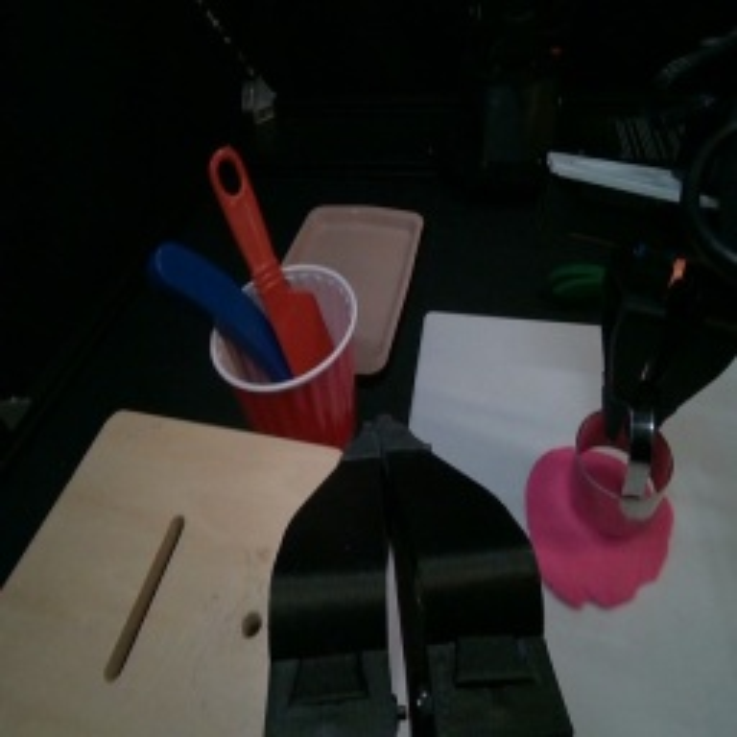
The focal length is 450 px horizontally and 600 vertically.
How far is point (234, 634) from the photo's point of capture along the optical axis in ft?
0.62

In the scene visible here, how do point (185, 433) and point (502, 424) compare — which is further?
point (502, 424)

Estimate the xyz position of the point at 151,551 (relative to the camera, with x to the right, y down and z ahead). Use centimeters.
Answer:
(-10.5, 6.6, 21.4)

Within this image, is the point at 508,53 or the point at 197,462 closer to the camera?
the point at 197,462

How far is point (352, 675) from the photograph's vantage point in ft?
0.23

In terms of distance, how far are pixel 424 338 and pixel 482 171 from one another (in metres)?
0.21

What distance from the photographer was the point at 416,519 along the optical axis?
0.09 m

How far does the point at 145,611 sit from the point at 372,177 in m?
0.53

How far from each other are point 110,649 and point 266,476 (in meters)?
0.09

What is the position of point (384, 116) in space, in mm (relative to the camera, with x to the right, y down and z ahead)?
(24, -304, 718)

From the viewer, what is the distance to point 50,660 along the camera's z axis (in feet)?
0.62

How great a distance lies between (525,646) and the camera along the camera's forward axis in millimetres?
71

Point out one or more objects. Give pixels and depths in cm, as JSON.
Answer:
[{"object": "cup", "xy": [309, 407], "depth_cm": 28.7}, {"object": "board", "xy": [534, 375], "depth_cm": 39.8}]

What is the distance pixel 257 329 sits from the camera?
1.046ft

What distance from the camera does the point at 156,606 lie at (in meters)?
0.20

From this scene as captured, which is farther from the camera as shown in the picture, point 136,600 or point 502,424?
point 502,424

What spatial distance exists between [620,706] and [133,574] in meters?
0.27

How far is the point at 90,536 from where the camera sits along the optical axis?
0.730 ft
